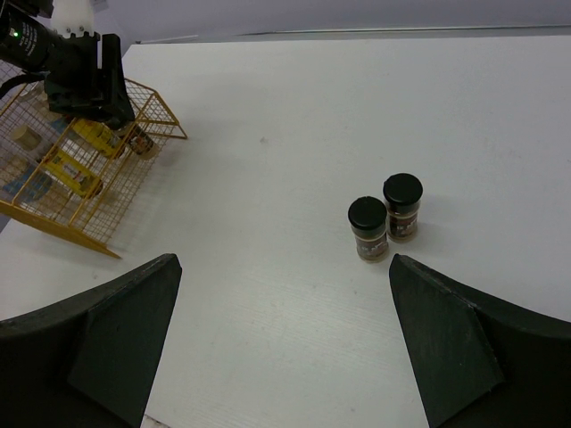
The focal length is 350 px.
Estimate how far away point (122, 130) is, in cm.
55.3
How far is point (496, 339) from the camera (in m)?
0.072
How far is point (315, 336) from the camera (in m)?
0.426
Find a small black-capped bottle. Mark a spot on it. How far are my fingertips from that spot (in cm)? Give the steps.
Where the fingertips would meet: at (282, 262), depth: about 14.9 cm
Small black-capped bottle: at (368, 211), depth: about 37.2 cm
Ahead = object depth - fingertip depth = 37.2 - 14.9 = 22.3 cm
Right of the fingertips: about 9.1 cm
Down from the fingertips: about -2.2 cm
Distance = sqrt(ahead^2 + right^2 + down^2) = sqrt(22.3^2 + 9.1^2 + (-2.2)^2) = 24.2 cm
